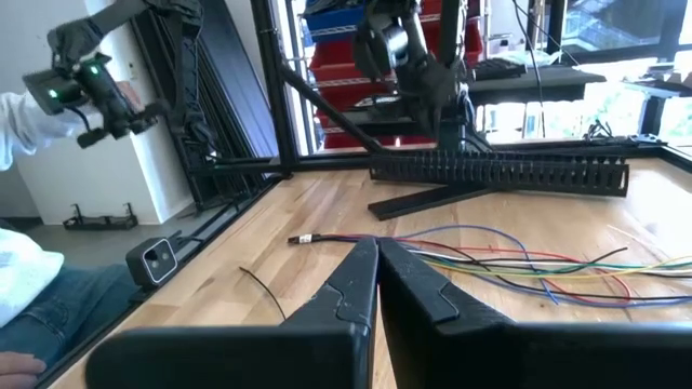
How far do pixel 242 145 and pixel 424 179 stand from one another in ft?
6.34

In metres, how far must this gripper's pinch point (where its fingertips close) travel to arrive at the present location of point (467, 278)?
0.30

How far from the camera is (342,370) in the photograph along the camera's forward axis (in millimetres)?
36

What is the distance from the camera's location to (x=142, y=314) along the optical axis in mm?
389

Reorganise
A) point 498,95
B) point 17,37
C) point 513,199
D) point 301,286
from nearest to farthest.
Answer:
point 301,286 → point 513,199 → point 498,95 → point 17,37

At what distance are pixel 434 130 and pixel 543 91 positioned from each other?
496 mm

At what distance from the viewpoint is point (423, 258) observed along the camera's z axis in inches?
16.65

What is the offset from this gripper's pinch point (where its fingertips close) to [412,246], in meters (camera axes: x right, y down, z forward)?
(0.075, 0.046, 0.341)

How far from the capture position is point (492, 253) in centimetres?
41.4

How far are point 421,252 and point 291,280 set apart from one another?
0.16m

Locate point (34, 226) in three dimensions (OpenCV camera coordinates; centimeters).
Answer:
(-254.9, 24.6, 284.5)

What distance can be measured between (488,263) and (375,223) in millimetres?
176

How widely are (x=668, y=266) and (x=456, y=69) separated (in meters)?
0.34

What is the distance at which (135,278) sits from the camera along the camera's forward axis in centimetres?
42.2

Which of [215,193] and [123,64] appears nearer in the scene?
[123,64]

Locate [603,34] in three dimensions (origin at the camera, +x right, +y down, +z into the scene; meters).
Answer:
(1.334, -0.839, 1.798)

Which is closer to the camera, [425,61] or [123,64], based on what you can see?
[425,61]

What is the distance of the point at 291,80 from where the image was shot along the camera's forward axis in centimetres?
70.2

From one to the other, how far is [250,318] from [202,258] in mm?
167

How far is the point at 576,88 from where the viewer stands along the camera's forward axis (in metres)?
0.88

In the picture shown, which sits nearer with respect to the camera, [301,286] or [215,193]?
[301,286]

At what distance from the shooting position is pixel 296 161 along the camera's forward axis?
2.626 feet

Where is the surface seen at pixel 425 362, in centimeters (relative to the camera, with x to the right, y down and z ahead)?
(1.4, 3.0, 6.2)

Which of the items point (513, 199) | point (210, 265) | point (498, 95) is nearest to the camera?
point (210, 265)

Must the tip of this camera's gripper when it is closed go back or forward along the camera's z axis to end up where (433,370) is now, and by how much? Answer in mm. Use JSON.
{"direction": "back", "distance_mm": 51}

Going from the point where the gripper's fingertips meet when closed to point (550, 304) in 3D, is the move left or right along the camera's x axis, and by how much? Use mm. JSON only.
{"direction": "right", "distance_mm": 181}

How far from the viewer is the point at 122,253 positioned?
87.58 inches
